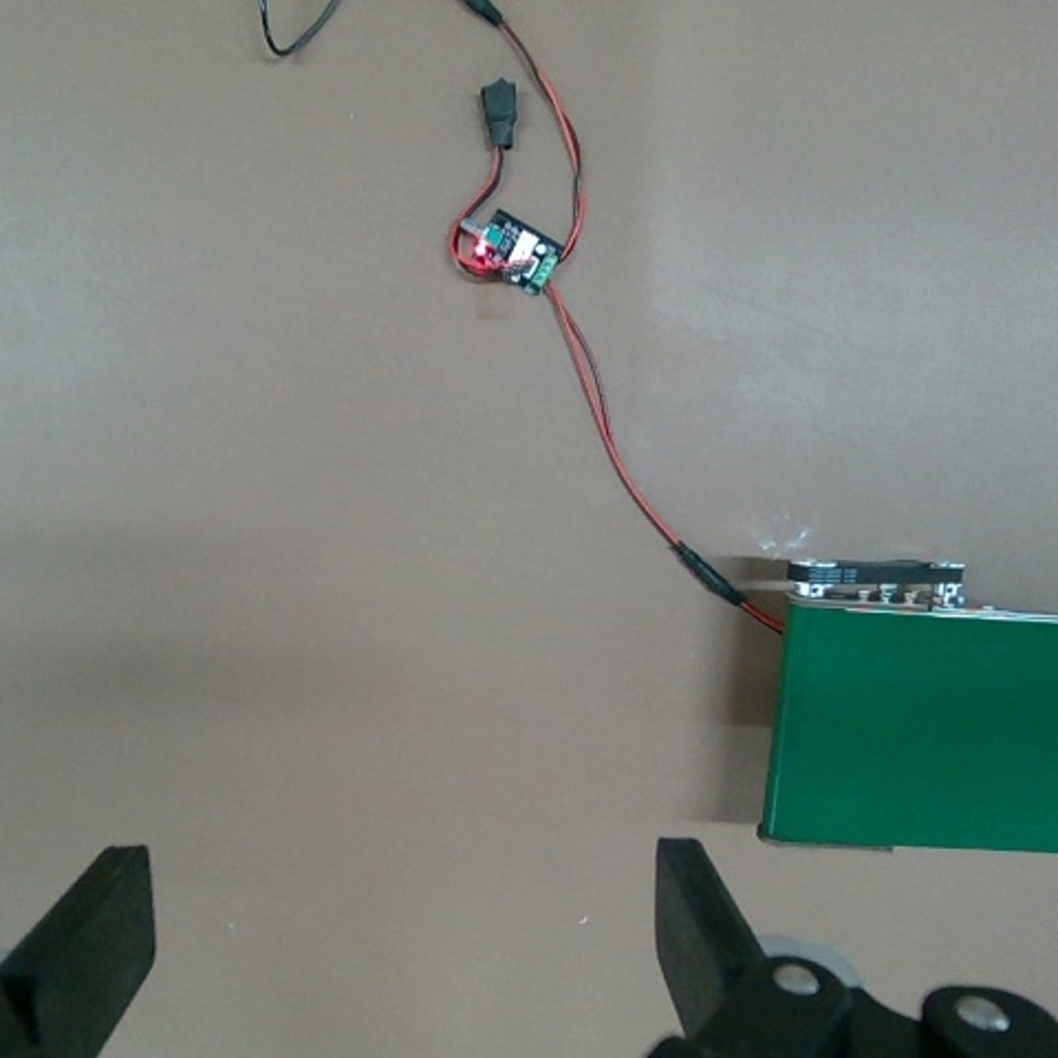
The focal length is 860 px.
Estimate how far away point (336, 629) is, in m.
0.575
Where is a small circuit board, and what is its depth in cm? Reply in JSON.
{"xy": [512, 247], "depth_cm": 53.2}
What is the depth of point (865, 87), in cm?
53.0
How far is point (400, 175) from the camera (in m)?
0.534
